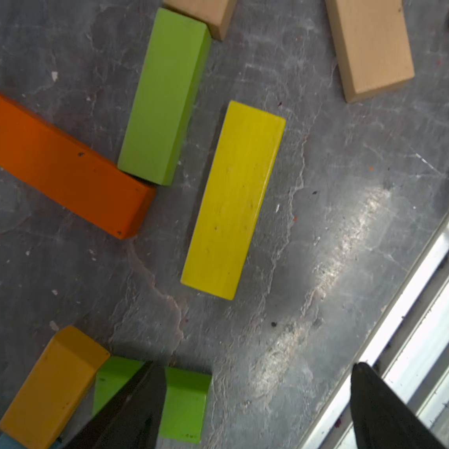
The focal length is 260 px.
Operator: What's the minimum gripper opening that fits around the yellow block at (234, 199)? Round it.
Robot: 3 centimetres
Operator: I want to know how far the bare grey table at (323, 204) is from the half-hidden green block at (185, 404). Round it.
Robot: 12 centimetres
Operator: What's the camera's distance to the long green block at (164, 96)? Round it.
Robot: 13 centimetres
